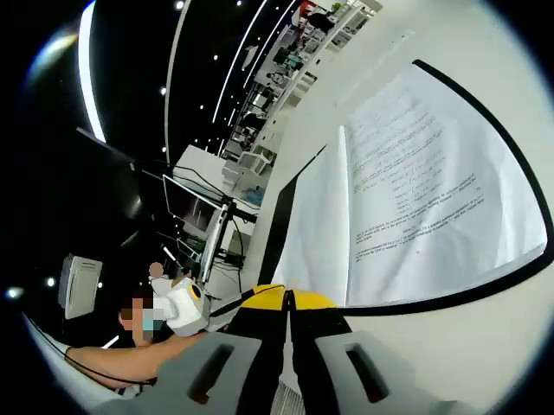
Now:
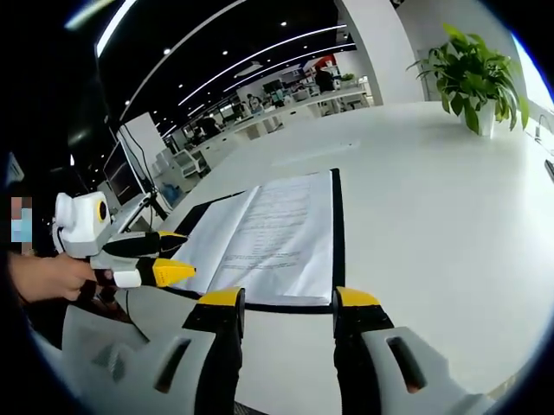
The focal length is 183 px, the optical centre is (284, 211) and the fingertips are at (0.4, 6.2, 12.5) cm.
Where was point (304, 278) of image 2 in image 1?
[510, 218]
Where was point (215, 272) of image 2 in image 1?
[348, 269]
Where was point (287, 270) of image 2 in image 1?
[475, 215]
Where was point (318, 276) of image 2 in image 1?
[524, 204]
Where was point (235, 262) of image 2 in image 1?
[378, 239]
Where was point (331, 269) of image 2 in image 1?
[529, 184]
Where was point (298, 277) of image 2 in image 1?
[502, 221]
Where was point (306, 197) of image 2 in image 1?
[415, 101]
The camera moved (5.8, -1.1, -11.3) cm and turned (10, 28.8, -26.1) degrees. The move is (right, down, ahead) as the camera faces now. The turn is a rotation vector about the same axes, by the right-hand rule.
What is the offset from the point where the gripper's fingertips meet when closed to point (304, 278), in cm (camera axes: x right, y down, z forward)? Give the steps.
Match in image 1: (510, 218)
Lens distortion: too large to triangulate
Depth ≈ 20.0 cm
Right of the camera ≈ 2.3 cm
Down from the camera ≈ 7.8 cm
Offset = (right, down, depth) - fingertips = (2.3, 7.8, 20.0) - (0.4, 6.2, 12.5) = (1.9, 1.6, 7.5) cm
Is that point where the fingertips would close? no
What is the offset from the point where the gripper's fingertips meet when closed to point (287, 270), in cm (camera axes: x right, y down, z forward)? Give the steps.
Match in image 1: (475, 215)
Lens distortion: too large to triangulate
Depth ≈ 22.2 cm
Right of the camera ≈ 0.5 cm
Down from the camera ≈ 7.4 cm
Offset = (right, down, depth) - fingertips = (0.5, 7.4, 22.2) - (0.4, 6.2, 12.5) = (0.1, 1.2, 9.7) cm
Is that point where the fingertips would close? no
